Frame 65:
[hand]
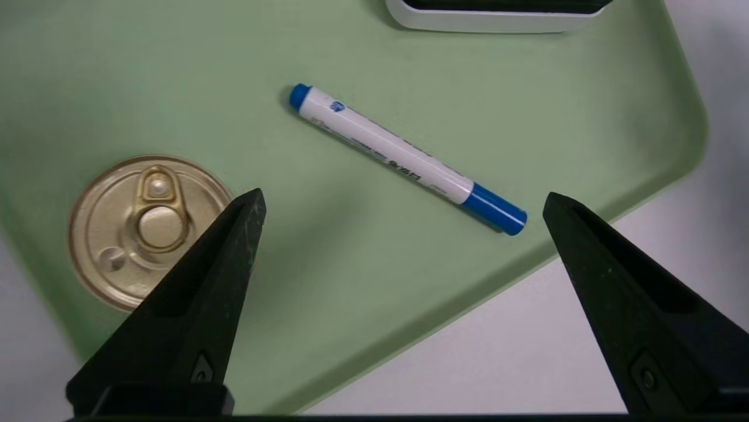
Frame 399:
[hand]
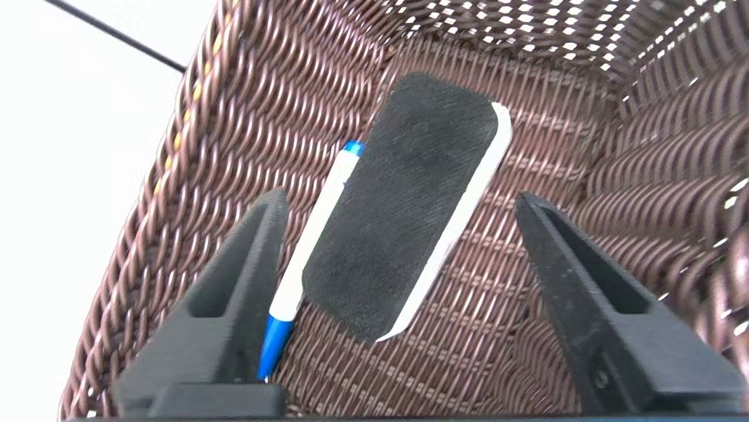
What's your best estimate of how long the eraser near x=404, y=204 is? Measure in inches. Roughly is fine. 5 in
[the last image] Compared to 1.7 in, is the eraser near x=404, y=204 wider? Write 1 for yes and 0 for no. 1
